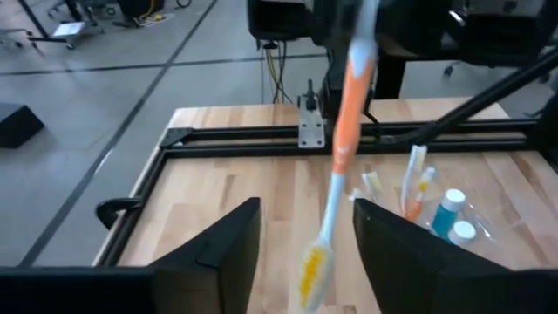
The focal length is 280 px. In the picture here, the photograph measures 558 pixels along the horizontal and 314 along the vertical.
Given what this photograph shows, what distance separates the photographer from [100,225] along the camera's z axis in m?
1.529

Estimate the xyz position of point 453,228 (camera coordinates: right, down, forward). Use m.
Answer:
(0.200, 0.081, 0.325)

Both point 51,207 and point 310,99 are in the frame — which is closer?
point 310,99

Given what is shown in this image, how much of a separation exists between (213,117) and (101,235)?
4.058 feet

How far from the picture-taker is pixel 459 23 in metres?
0.174

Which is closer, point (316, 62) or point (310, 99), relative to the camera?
point (310, 99)

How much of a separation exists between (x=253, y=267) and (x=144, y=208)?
48.2 cm

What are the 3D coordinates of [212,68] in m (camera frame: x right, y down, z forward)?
(-0.658, -0.867, 2.678)

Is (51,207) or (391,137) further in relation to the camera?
(51,207)

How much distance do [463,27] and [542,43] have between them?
0.041 meters

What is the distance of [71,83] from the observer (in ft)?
9.029

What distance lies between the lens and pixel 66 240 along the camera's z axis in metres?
1.484

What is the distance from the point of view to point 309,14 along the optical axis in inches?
7.50

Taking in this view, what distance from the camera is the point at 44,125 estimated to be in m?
2.254

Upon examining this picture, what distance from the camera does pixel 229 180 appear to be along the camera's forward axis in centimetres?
53.7

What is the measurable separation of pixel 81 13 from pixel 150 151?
306.6cm

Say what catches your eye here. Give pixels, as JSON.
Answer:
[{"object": "orange-and-white toothbrush", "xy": [339, 166]}]

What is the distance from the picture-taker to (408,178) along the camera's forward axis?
33.6 centimetres
